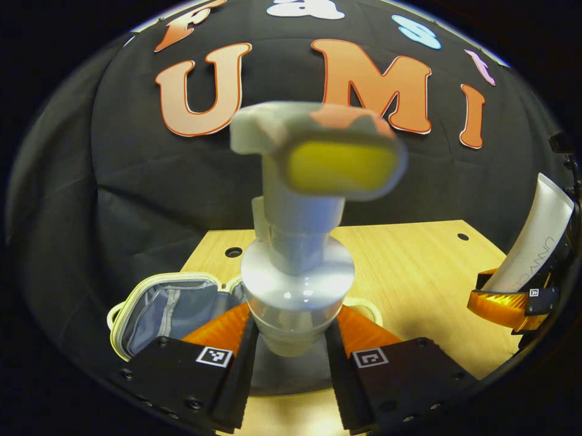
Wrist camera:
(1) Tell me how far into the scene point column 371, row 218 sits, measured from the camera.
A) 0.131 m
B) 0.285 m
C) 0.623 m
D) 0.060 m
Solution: C
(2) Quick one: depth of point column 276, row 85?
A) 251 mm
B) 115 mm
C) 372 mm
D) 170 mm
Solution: C
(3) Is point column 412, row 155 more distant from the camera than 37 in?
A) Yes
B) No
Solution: B
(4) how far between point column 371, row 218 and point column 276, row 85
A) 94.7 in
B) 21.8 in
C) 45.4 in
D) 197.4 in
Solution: B
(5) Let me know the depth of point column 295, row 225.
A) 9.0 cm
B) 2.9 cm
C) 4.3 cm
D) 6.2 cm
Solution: D
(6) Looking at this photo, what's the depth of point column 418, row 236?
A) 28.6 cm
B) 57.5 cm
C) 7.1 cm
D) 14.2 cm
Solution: B
